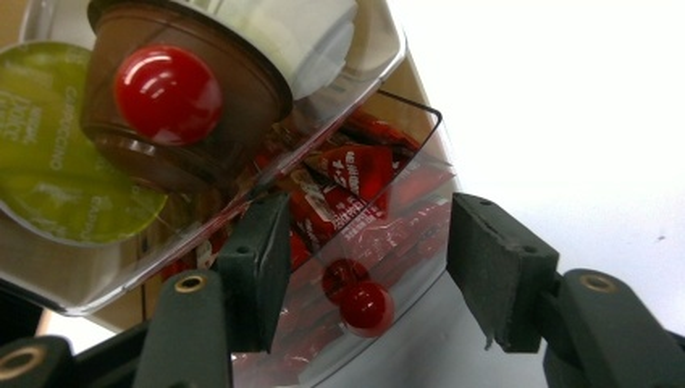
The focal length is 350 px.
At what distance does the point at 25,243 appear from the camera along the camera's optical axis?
0.09m

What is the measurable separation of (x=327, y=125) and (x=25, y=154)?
69 millimetres

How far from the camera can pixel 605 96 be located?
0.19 m

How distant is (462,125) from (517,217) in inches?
3.27

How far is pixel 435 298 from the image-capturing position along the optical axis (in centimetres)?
16.2

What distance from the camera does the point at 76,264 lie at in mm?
96

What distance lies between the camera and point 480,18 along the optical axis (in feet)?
1.01

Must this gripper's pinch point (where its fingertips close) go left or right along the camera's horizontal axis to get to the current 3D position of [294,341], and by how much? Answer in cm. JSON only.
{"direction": "left", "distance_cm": 2.7}

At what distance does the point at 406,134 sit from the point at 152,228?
3.51 inches

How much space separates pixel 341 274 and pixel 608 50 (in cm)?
22.0

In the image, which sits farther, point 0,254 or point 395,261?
point 395,261

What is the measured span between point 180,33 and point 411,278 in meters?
0.12

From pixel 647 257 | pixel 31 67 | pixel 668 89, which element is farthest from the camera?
pixel 668 89

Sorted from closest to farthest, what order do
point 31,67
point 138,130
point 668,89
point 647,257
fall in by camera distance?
point 138,130 → point 31,67 → point 647,257 → point 668,89

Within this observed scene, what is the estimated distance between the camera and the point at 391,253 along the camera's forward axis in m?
0.14

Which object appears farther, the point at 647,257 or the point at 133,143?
the point at 647,257

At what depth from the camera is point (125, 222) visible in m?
0.10

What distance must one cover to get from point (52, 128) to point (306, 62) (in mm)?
62

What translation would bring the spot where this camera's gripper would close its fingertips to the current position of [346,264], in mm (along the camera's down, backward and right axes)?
(17, -10, -8)

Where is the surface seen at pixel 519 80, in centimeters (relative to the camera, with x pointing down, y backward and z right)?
(-7.6, -23.2, 11.8)

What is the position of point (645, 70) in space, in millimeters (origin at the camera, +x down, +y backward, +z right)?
(-67, -189, 165)

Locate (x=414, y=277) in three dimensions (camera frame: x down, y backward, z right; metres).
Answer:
(0.035, -0.148, 0.030)

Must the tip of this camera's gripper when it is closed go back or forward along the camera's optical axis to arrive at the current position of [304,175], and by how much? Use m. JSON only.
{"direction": "forward", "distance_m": 0.022}

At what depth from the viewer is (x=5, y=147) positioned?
7.4cm

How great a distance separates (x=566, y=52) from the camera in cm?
22.8

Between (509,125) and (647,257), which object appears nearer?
(647,257)

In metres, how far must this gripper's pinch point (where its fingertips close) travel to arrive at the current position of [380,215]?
0.01
